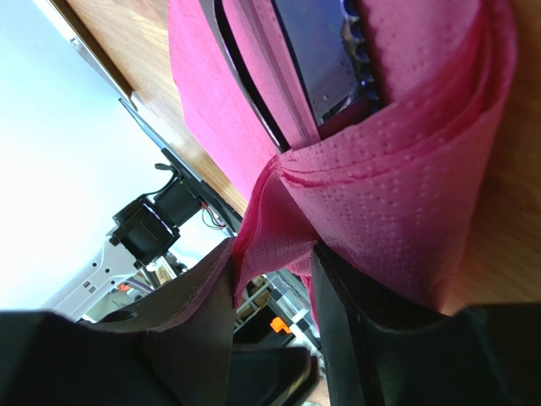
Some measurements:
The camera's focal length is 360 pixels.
Question: Where along the depth axis is the glossy dark utensil near (318, 59), counting from the camera in inches? Leave out the unit.
Answer: 2.3

Question: How far is the magenta paper napkin near (398, 177) from where the picture was taken in inches? Leave out the unit.
Answer: 2.3

Question: What's the distance to point (278, 52) from the camera position in inches? Leave out the unit.
Answer: 2.6

Question: checking depth order, point (271, 202) or point (126, 60) nearer the camera?
Answer: point (271, 202)

Question: Tell me the distance between the camera and point (234, 276). In inches, please. Leave out the unit.
Answer: 4.7

Question: Tell me the depth offset from point (212, 184) to point (17, 161). In inches, please. Leave out the unit.
Answer: 11.0

